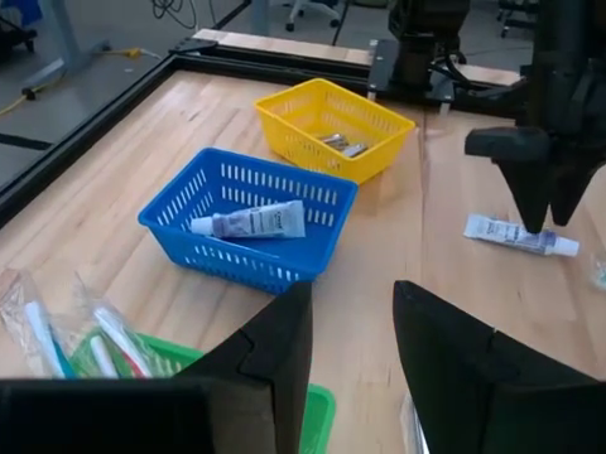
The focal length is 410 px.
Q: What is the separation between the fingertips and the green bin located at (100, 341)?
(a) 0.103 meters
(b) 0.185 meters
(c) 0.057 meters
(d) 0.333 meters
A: (b)
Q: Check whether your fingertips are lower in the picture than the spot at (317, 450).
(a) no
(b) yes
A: (a)
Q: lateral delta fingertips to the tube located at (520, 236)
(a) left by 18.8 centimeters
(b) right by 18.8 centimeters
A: (b)
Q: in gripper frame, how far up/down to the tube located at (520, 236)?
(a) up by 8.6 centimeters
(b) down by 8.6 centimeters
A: (b)
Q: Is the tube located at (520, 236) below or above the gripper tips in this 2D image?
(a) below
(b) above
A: (b)
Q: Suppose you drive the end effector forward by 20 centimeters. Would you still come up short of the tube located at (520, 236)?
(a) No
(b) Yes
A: (b)
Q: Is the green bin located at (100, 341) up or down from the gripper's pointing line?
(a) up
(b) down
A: (b)
